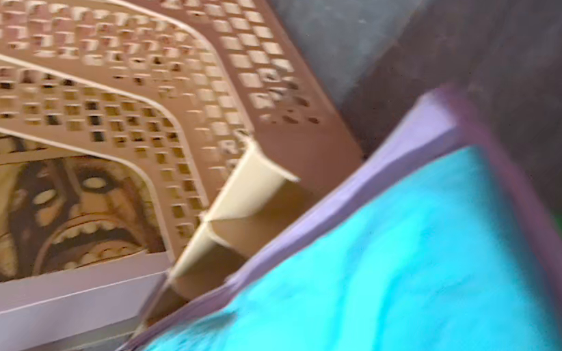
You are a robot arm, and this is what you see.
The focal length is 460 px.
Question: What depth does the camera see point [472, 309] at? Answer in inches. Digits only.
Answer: 5.4

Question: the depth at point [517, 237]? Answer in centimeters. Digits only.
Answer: 13.5

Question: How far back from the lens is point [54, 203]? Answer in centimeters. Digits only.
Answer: 40.3

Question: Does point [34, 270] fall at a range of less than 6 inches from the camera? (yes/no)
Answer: no

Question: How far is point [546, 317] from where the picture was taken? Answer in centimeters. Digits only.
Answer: 12.9

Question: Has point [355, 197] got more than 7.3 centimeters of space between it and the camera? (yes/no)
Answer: yes

